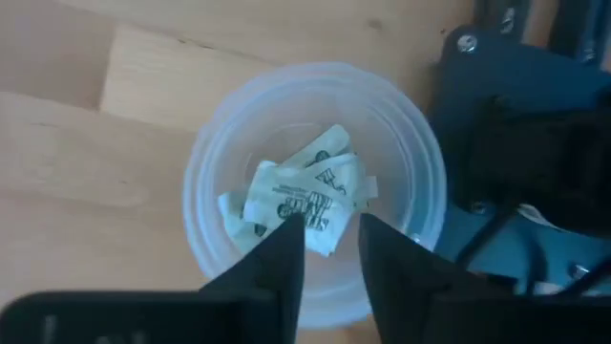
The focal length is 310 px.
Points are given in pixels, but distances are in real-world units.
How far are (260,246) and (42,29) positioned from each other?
16.5 centimetres

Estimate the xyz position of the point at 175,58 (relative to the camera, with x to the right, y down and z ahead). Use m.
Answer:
(-0.069, -0.060, 0.162)

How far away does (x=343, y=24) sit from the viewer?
0.581 ft

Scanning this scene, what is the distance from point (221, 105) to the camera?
16.8 cm

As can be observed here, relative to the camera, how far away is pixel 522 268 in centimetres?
18.2

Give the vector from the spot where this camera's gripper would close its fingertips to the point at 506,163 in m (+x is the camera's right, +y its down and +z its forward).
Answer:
(0.077, -0.022, 0.024)

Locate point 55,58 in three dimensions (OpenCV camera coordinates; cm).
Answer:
(-12.4, -5.6, 15.2)

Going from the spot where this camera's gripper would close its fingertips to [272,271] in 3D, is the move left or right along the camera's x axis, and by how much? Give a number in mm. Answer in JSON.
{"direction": "left", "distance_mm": 17}

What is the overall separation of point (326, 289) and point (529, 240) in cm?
12.3

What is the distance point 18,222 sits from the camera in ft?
0.509

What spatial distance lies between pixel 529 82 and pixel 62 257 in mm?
262

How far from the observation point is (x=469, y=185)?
0.161 meters

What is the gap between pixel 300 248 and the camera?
0.082 m

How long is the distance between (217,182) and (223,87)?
0.173 feet

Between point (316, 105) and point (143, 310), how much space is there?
14.1 centimetres

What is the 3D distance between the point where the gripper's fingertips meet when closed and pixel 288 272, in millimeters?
46

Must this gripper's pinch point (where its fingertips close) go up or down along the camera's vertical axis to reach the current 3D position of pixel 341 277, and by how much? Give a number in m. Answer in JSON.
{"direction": "down", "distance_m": 0.040}

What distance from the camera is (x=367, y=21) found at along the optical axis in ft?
0.588

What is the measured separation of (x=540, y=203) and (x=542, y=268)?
0.256ft

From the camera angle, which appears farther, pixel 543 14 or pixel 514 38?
pixel 543 14

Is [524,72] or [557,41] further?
[557,41]

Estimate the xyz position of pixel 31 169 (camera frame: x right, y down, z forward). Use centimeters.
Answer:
(-13.8, -0.1, 15.4)

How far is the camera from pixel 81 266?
16.2 centimetres

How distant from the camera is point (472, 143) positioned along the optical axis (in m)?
0.163

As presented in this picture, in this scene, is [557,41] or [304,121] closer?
[304,121]
